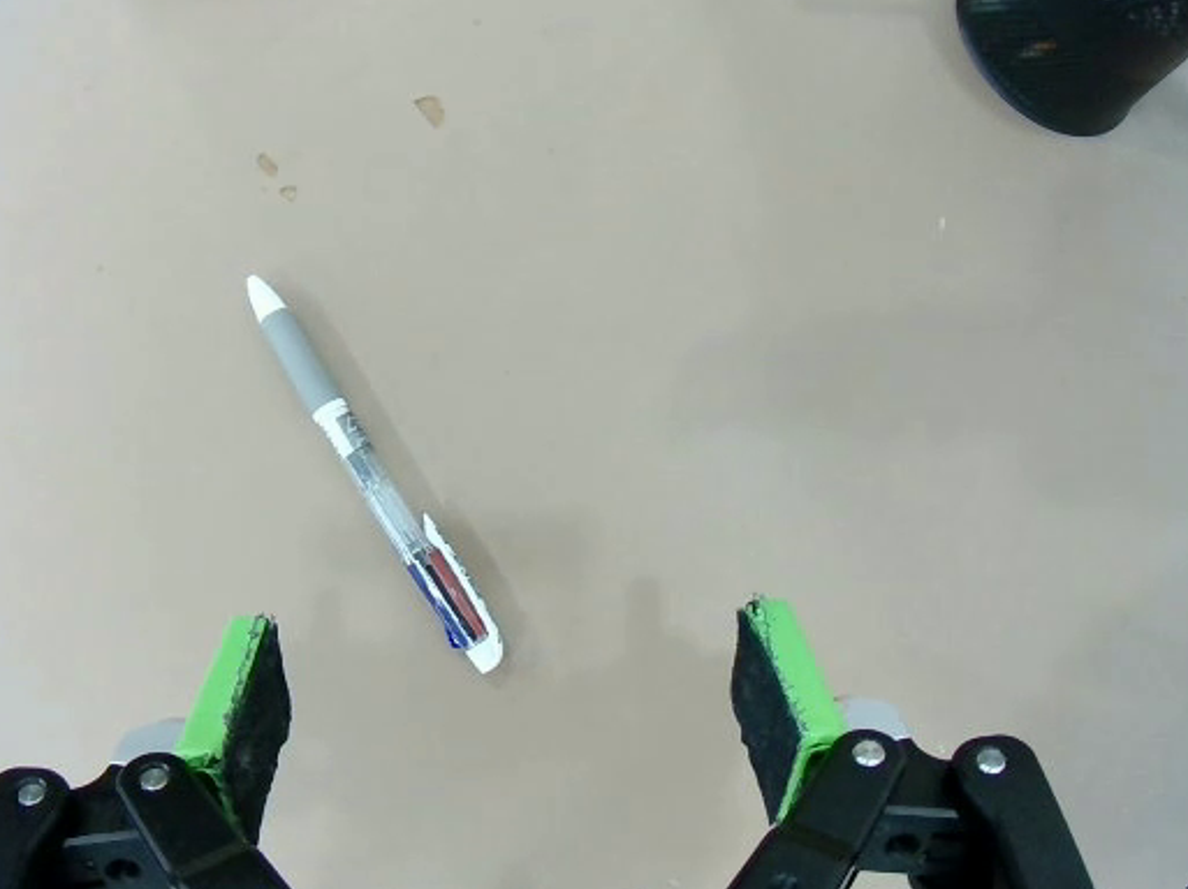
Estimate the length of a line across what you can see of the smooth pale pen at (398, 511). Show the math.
Actual size ≈ 14.0 cm
Opposite edges: (252, 275), (495, 667)
Size in pixels = √((495 - 252)² + (667 - 275)²) = 461 px
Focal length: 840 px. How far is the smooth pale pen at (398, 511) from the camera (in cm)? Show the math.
Depth = focal length · actual size / size in pixels = 840 · 14.0 / 461 = 25.5 cm
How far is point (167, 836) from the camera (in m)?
0.08
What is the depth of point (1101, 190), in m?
0.23
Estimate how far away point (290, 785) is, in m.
0.24
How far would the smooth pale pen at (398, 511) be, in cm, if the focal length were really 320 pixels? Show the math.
Depth = focal length · actual size / size in pixels = 320 · 14.0 / 461 = 9.7 cm
